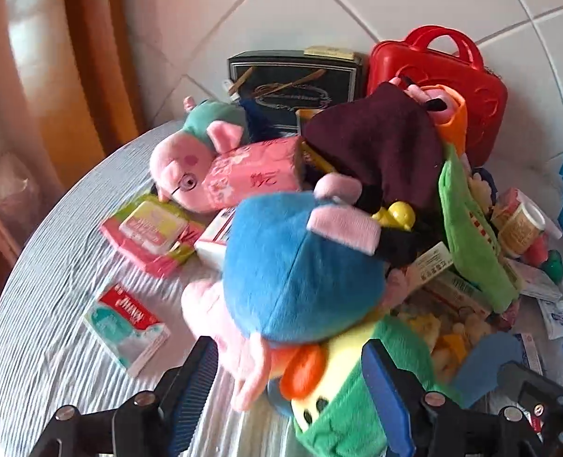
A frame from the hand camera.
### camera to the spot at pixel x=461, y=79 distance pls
That's 39.8 cm.

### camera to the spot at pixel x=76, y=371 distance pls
That's 24.3 cm.

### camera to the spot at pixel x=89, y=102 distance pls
That's 59.7 cm.

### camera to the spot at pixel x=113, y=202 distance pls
That's 46.4 cm.

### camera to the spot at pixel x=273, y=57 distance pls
That's 51.2 cm.

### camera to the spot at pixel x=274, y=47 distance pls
That's 58.9 cm.

